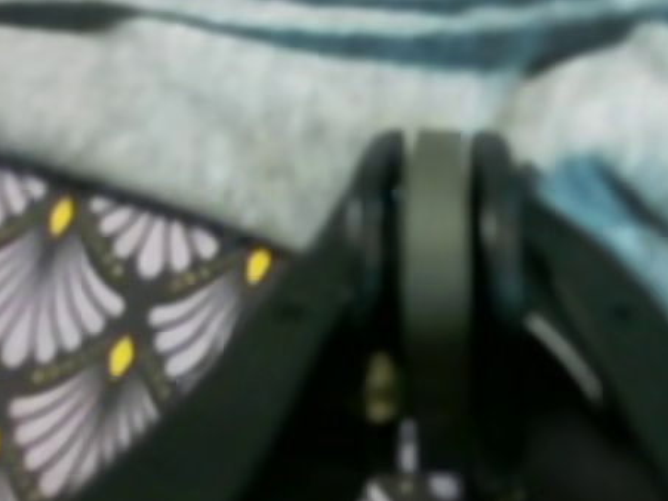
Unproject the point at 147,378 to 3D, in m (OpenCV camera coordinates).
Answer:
(-0.032, 0.023, 0.151)

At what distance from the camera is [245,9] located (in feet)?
0.484

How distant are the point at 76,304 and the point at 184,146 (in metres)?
0.037

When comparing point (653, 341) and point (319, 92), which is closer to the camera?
point (653, 341)

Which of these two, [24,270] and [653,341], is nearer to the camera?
[653,341]

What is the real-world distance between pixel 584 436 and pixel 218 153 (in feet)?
0.294

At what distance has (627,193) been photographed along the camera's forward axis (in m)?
0.105

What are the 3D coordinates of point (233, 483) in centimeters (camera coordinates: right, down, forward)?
(-0.7, 1.8, 6.3)

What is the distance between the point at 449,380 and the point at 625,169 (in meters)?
0.038

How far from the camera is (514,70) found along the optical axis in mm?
122

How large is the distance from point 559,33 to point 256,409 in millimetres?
76

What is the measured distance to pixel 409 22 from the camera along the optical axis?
0.415 feet

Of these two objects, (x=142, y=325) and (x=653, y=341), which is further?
(x=142, y=325)

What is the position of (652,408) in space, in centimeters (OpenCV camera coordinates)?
(2.7, 1.4, 6.6)

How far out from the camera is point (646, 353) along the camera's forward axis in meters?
0.073

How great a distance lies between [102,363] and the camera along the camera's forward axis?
0.510 feet

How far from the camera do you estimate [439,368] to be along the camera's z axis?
9.2cm

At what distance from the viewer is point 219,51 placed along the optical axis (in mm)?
149

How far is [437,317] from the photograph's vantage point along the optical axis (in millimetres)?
90

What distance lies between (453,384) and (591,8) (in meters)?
0.059
